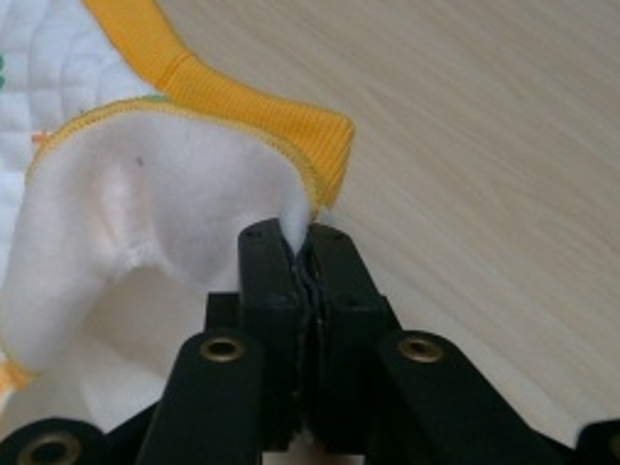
[request] Compared with point <33, 15>, is the garment seen at <145, 219> farther from the camera? Write 1 for yes and 0 for no.
[reply] 0
[request] Please estimate how far the garment seen at <145, 219> lies from point <341, 52>. (in mm)
[reply] roughly 204 mm
[request] Can you tell if point <341, 52> is more than 100 mm away from the camera? Write 1 for yes and 0 for no.
[reply] 1
[request] Point <483, 101> and point <138, 201>: which of them is farther from the lens?
[reply] point <483, 101>
[request] If I'm looking through this camera, how far away is point <434, 402>? (in mm)
[reply] roughly 62 mm
[request] Which is nearer to us in this shot, point <72, 64> or point <491, 285>?
[reply] point <72, 64>
[request] Can you measure point <138, 201> to point <434, 402>? (in mm)
[reply] roughly 64 mm
